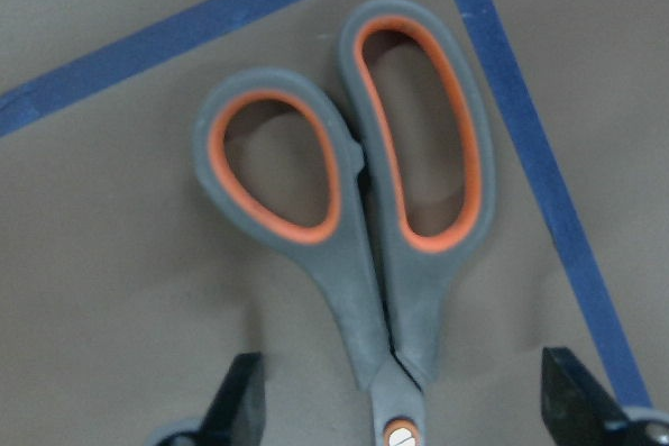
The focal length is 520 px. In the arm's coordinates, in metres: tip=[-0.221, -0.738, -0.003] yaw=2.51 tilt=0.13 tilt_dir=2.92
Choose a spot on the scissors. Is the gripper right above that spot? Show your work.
Scissors: at (393, 347)
Spot straight below the gripper: (400, 366)
Offset right in the picture ≈ -0.005 m
Offset up in the picture ≈ 0.011 m
Picture right, in the arm's axes = (cos(yaw), sin(yaw)) = (cos(2.51), sin(2.51)) = (-0.807, 0.590)
Picture up, in the arm's axes = (-sin(yaw), cos(yaw)) = (-0.590, -0.807)
Move = offset right · picture right + offset up · picture up = -0.005 · (-0.807, 0.590) + 0.011 · (-0.590, -0.807) = (-0.002, -0.012) m
New position = tip + move = (-0.221, -0.738) + (-0.002, -0.012) = (-0.223, -0.750) m
Length of the move = √((-0.002)² + (-0.012)²) = 0.012 m
Lined up (within 0.02 m)? 0.012 < 0.02, so yes
